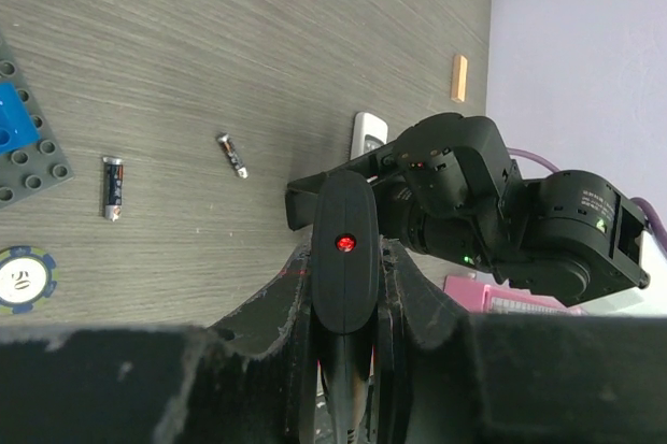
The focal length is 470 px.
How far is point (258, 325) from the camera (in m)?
0.077
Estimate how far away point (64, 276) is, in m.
0.297
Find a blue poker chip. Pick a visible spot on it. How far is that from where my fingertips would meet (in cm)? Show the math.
Where the fingertips would meet: at (352, 244), depth ≈ 14.9 cm
Blue poker chip: at (18, 283), depth ≈ 27.3 cm
Forward = object depth - fingertip depth = 27.3 - 14.9 = 12.4 cm
Right of the fingertips ≈ -20.1 cm
Down from the fingertips ≈ 3.9 cm
Total distance = sqrt(forward^2 + right^2 + down^2) = sqrt(12.4^2 + (-20.1)^2 + 3.9^2) = 23.9 cm
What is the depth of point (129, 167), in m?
0.331
